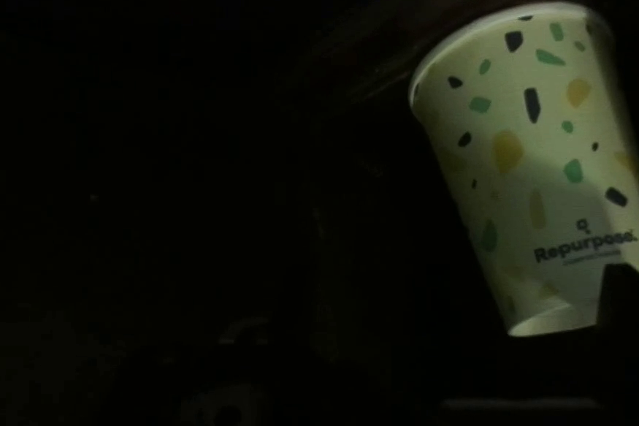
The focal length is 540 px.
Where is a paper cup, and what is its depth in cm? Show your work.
Location: (517, 102)
Edge pixels: (450, 191), (633, 146)
Apparent size = √((633 − 450)² + (191 − 146)²) = 188 px
Physical size ≈ 7.0 cm
Distance = focal length × physical size / apparent size = 540 × 7.0 / 188 = 20.1 cm
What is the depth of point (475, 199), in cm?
20.8
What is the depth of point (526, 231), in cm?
19.0
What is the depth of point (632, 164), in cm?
19.5
